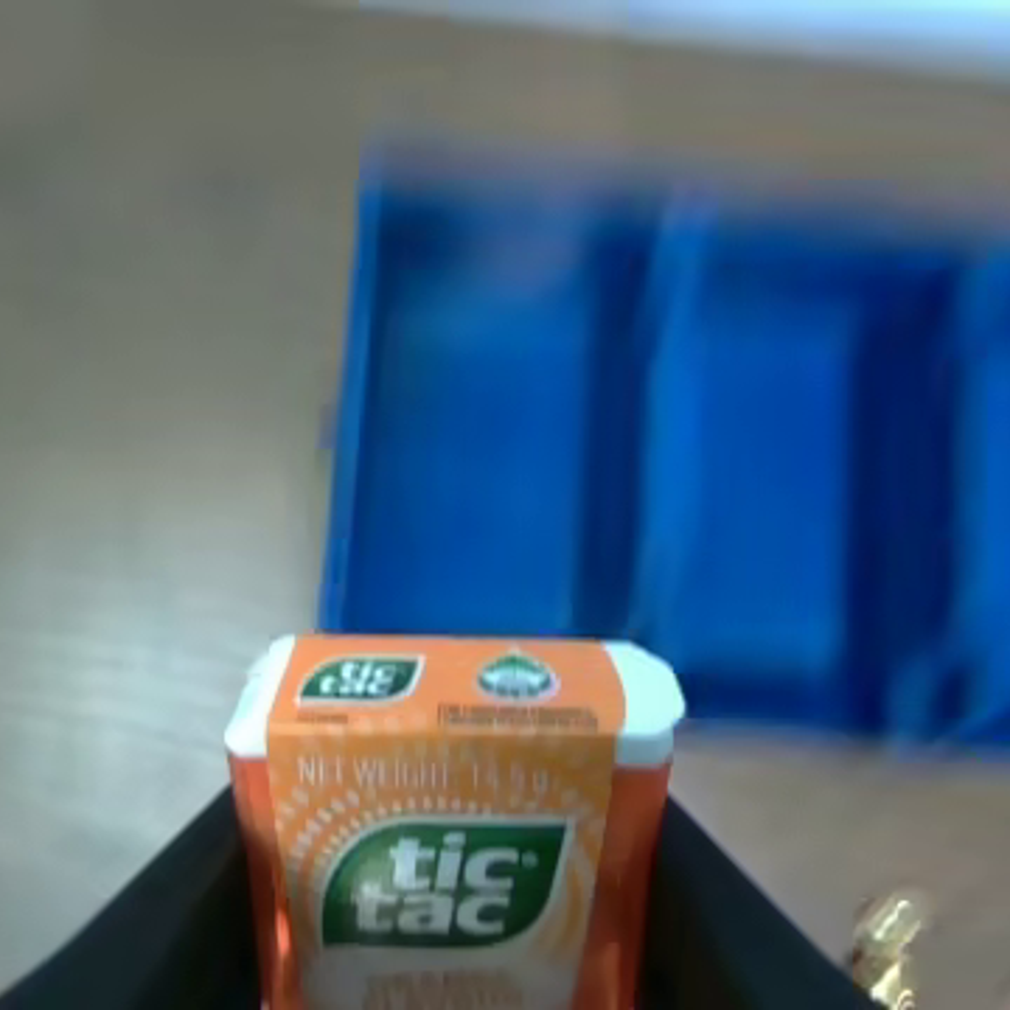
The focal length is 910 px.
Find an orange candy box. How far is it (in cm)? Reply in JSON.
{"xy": [455, 815], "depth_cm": 6.7}
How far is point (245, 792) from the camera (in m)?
0.068
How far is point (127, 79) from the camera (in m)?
0.366
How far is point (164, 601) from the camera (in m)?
0.337
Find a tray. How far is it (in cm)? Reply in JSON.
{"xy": [817, 506], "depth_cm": 35.2}
